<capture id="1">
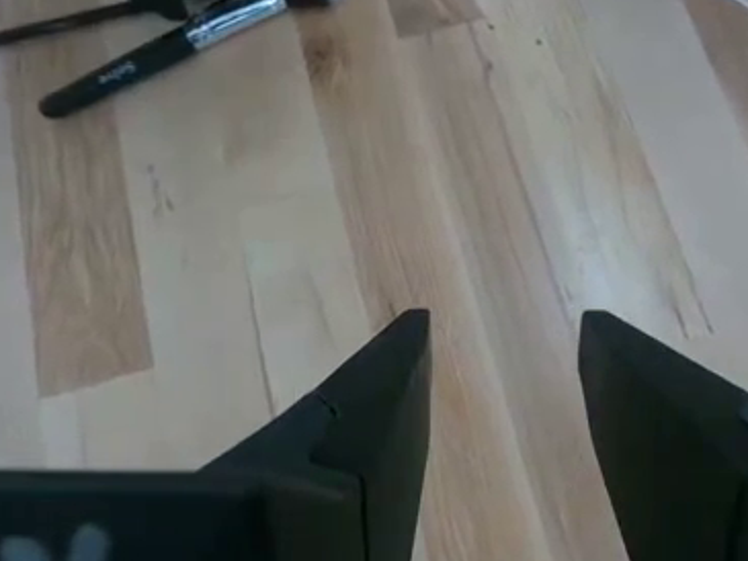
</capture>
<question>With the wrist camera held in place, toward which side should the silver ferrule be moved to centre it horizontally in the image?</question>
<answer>Right</answer>
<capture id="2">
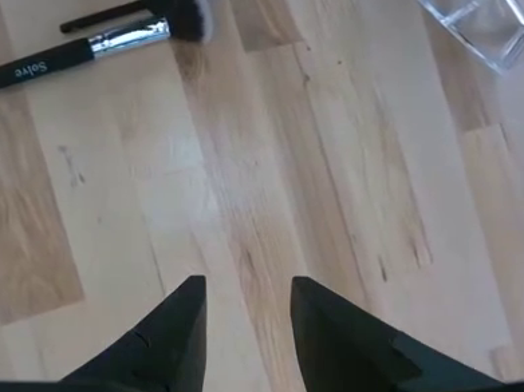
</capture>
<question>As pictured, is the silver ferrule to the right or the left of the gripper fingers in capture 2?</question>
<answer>Left</answer>
